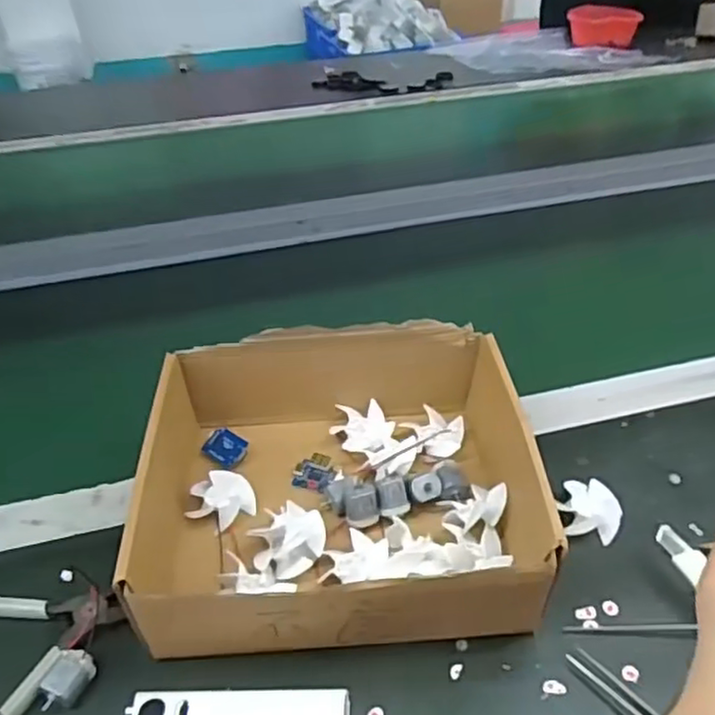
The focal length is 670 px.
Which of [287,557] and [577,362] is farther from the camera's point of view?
[577,362]

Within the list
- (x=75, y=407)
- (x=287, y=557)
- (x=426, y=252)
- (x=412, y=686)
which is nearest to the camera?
(x=412, y=686)

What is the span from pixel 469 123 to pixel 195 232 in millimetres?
490

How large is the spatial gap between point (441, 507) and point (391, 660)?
95 mm

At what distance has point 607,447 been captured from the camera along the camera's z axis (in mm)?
452

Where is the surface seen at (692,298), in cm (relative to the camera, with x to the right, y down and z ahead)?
(45.7, -8.0, 91.3)

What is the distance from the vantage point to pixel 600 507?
40.3 cm

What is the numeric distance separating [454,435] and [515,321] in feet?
2.096

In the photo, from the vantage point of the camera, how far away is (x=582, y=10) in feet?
3.946

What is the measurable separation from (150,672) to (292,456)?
0.152 metres

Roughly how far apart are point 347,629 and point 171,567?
0.113 m

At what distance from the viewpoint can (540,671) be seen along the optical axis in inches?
13.31

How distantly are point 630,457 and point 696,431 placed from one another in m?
0.057

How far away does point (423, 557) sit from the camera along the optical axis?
14.05 inches

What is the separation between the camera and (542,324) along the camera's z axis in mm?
1038

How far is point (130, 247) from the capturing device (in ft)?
2.508

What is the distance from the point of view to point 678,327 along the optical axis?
0.936 meters

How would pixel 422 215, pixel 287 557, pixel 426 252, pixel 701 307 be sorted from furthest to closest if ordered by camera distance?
pixel 426 252, pixel 701 307, pixel 422 215, pixel 287 557

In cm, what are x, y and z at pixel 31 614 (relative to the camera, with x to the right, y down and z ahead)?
(-17.8, 14.1, 36.6)

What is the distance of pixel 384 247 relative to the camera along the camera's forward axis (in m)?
1.002

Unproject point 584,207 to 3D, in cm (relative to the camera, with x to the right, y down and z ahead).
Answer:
(32.4, -21.3, 95.3)

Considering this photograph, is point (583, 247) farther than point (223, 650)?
Yes

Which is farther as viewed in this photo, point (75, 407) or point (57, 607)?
point (75, 407)
